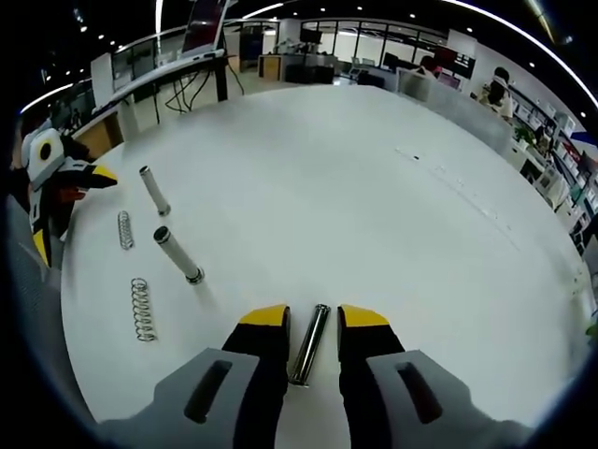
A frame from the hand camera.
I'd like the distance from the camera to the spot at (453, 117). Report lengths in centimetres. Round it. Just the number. 68
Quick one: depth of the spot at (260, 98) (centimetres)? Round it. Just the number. 47
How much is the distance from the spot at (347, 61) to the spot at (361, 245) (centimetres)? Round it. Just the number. 552
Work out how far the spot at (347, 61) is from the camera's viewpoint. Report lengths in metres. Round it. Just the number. 3.79
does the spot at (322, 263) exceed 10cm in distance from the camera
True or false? True
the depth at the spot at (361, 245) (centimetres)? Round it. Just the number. 17
